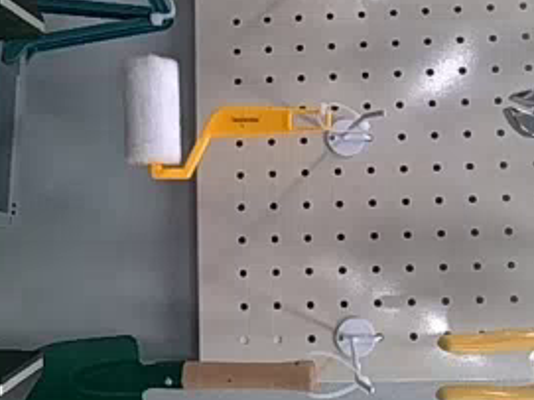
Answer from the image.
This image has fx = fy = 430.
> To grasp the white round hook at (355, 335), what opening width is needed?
approx. 3.5 cm
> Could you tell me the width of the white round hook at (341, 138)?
approx. 4.0 cm
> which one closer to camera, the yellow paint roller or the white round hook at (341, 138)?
the yellow paint roller
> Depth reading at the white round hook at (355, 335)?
approx. 36.3 cm
